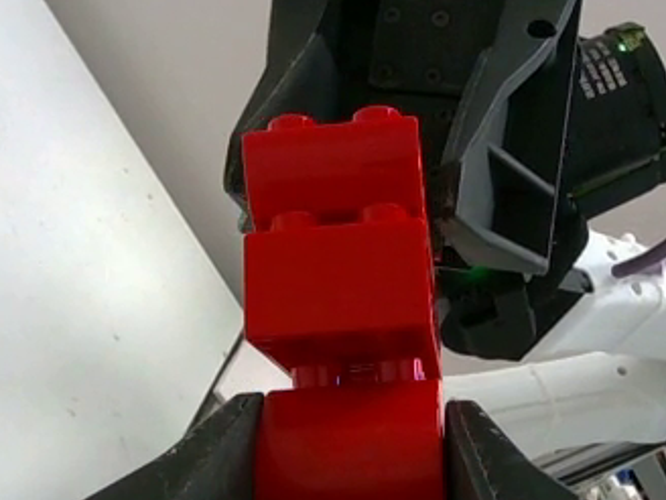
Pick the nearer of the point at (382, 328) and the point at (155, 316).
the point at (382, 328)

farther from camera: the point at (214, 423) or the point at (114, 303)?
the point at (114, 303)

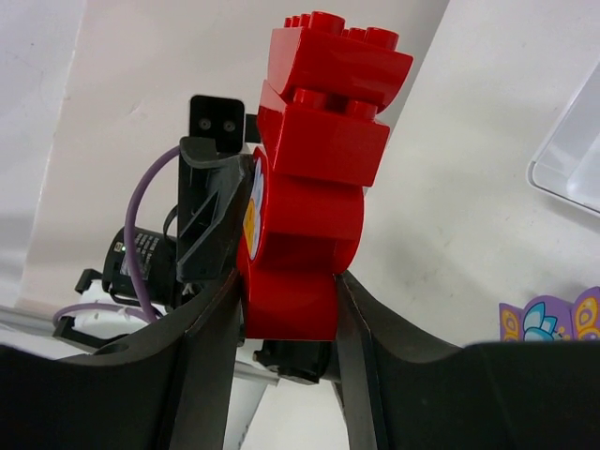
Pick the nearer of the point at (220, 182) and the point at (515, 228).
the point at (220, 182)

farther from camera: the point at (81, 316) or the point at (276, 380)?
the point at (276, 380)

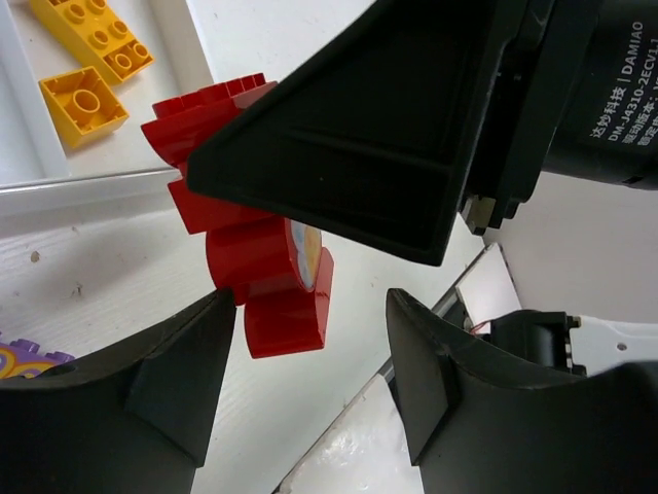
Pick the nearer of the point at (354, 248) and the point at (29, 457).
the point at (29, 457)

farther from camera: the point at (391, 387) or the point at (109, 120)?
the point at (391, 387)

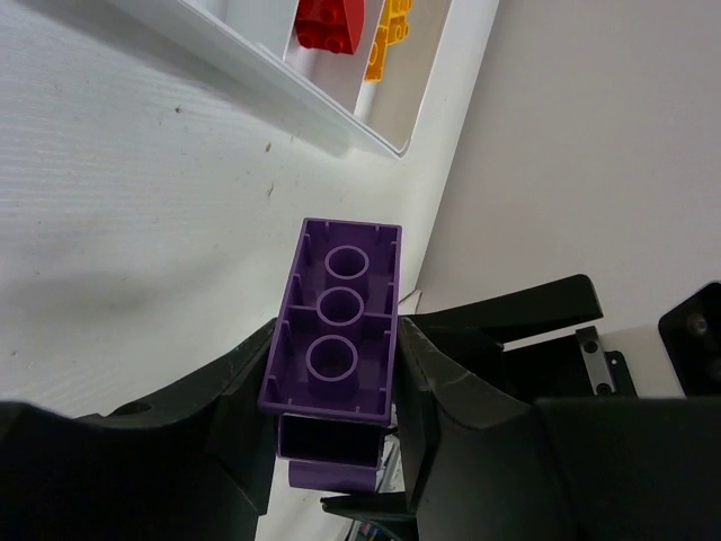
Pick the nearer of the point at (128, 180) and the point at (251, 408).
the point at (251, 408)

farther from camera: the point at (113, 264) or the point at (534, 260)?
the point at (534, 260)

